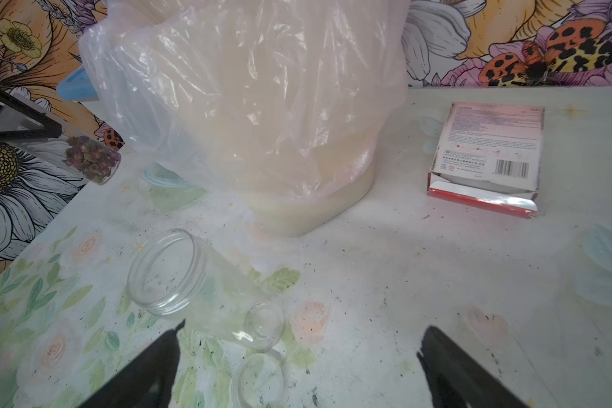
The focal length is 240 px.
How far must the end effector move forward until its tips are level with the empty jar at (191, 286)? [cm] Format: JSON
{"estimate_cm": 5.3}

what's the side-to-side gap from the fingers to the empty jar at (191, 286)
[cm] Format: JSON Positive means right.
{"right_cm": -7.0}

